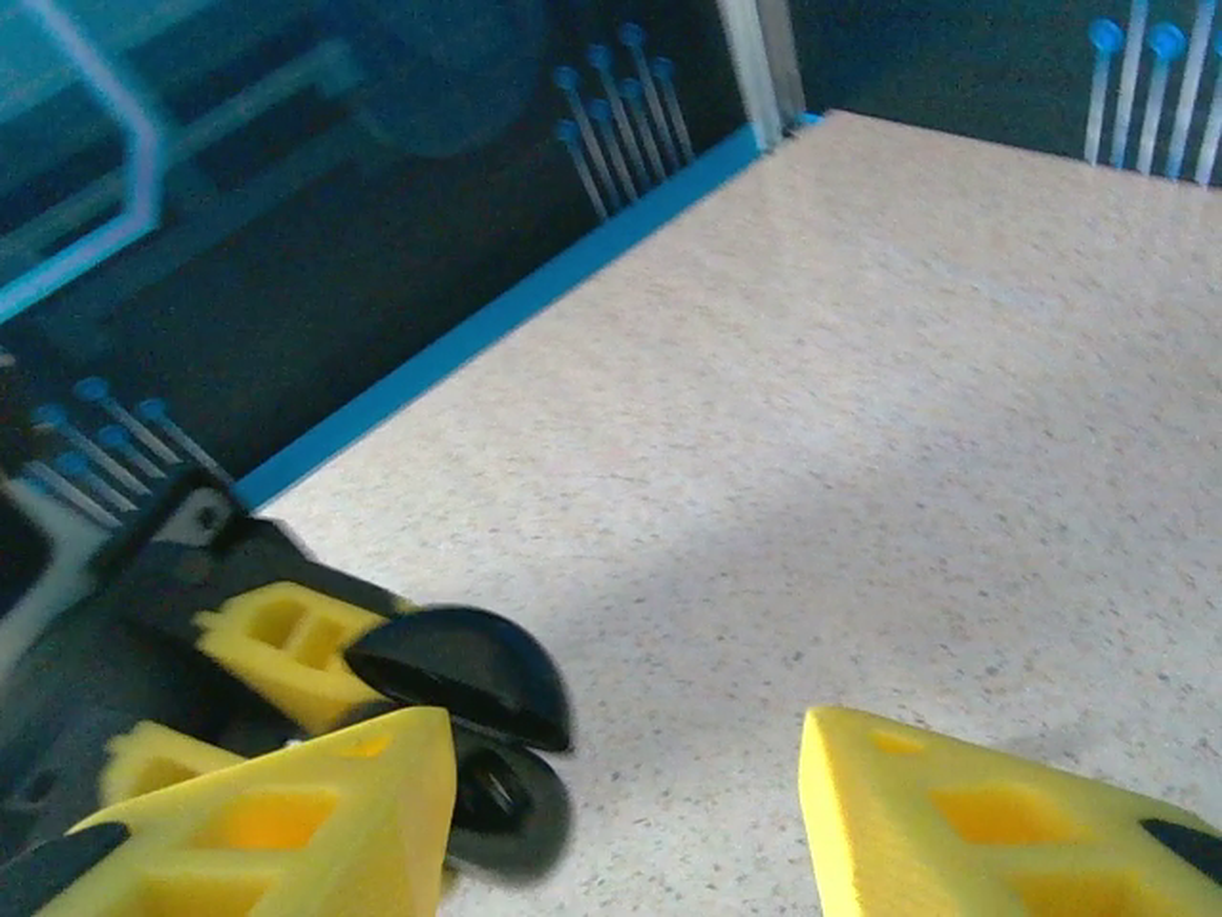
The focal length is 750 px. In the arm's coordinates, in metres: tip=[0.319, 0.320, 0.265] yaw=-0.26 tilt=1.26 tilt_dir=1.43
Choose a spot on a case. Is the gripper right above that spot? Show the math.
Case: at (468, 671)
Going straight down, the gripper lands: below the image
Error right in the image ≈ -0.033 m
Error up in the image ≈ 0.023 m
Image right, in the arm's axes = (cos(yaw), sin(yaw)) = (cos(-0.26), sin(-0.26)) = (0.966, -0.257)
Image up, in the arm's axes = (-sin(yaw), cos(yaw)) = (0.257, 0.966)
Move = error right × image right + error up × image up = -0.033 × (0.966, -0.257) + 0.023 × (0.257, 0.966) = (-0.026, 0.031) m
New position = tip + move = (0.319, 0.320) + (-0.026, 0.031) = (0.293, 0.351) m
Distance to move = √((-0.026)² + 0.031²) = 0.040 m
Lined up (within 0.02 m)? 0.040 ≥ 0.02, so no
